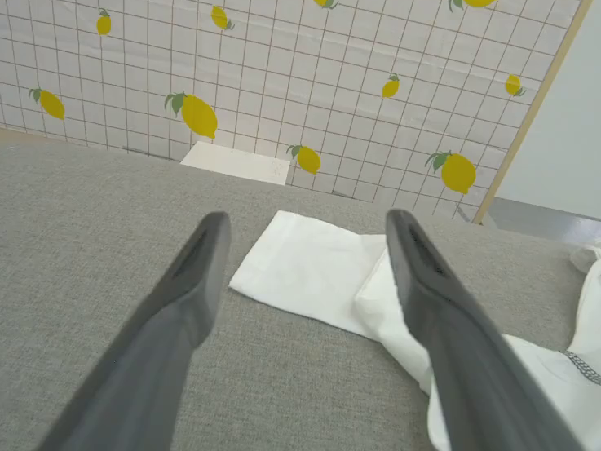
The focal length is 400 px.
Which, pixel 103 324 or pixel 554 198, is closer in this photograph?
pixel 103 324

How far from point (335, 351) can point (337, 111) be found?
0.696 metres

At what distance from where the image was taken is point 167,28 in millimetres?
778

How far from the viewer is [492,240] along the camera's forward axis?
0.394 m

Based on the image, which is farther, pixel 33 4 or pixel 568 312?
pixel 33 4

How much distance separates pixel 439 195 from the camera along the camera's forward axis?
951 millimetres

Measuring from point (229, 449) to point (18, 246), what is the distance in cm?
19.7

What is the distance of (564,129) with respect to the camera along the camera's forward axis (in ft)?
3.375

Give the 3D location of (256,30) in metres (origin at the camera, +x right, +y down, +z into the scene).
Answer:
(-0.090, -0.390, 0.770)

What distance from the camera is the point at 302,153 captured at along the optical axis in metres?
0.917

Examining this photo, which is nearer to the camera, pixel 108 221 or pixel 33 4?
pixel 108 221

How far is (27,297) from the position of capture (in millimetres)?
230

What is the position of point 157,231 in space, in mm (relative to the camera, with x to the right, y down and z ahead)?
(-109, 4, 302)

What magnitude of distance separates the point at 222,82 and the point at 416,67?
1.325 feet

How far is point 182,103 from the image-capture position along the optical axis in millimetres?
869

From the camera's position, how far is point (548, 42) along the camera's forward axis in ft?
2.441

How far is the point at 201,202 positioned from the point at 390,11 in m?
0.605
